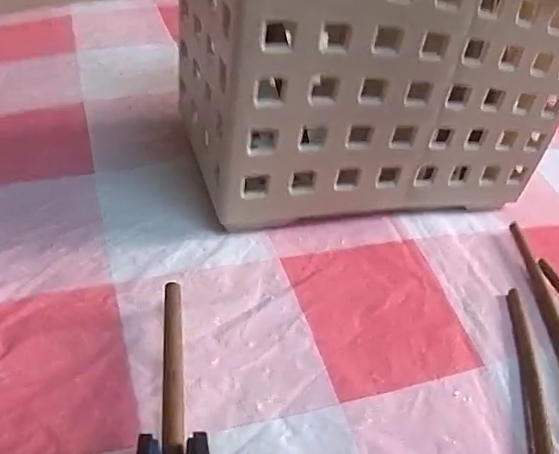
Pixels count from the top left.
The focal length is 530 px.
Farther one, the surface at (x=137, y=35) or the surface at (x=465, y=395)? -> The surface at (x=137, y=35)
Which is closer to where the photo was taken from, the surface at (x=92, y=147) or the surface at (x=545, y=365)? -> The surface at (x=545, y=365)
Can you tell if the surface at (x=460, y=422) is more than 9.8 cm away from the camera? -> Yes
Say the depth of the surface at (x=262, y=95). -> About 15.3 cm
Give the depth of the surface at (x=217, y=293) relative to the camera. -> About 17.0 cm
